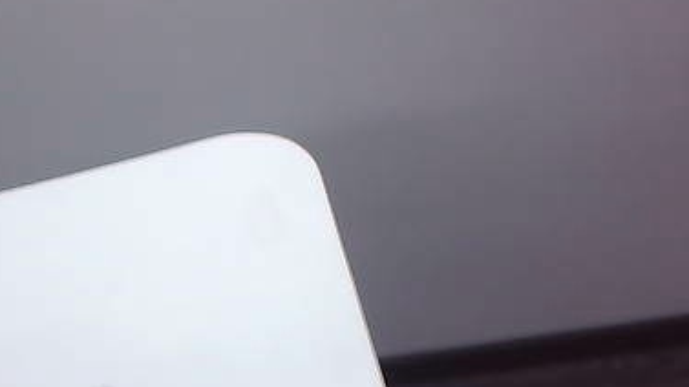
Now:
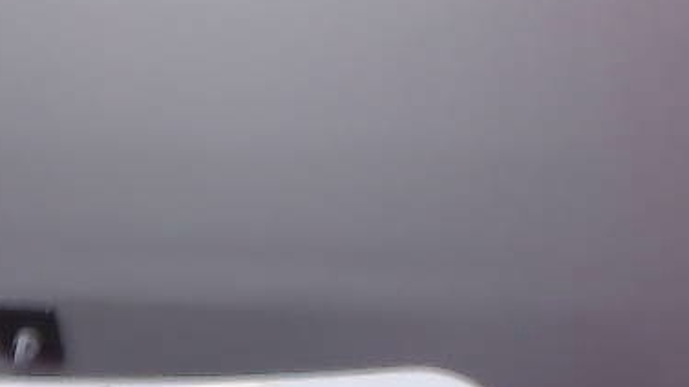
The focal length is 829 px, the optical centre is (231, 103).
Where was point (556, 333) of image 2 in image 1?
[373, 140]
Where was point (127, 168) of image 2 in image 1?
out of view
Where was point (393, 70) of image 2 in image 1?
out of view
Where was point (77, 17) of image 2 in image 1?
out of view
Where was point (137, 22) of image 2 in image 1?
out of view
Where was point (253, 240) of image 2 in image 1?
[57, 103]
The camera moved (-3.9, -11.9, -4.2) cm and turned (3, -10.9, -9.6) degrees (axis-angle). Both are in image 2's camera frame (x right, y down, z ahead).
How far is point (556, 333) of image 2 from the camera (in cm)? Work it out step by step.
In image 1: (373, 140)
Lens distortion: small
With the camera's turn undone = (373, 140) rotated by (-3, 10.9, 9.6) degrees = (531, 225)
Disparity in y = 225 - 333 = -108 px
Pixels from centre = 225 - 103 = 122 px
Depth = (focal length × move down - pixels from centre × move ahead) / disparity = (829 × (-11.9) - 122 × (-4.2)) / (-108) = (-9865.1 - (-512.4)) / (-108) = -9352.7 / (-108) = 86.6 cm
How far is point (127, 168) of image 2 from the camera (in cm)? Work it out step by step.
In image 1: out of view, so can't triangulate
Estimated depth ≈ 87.9 cm
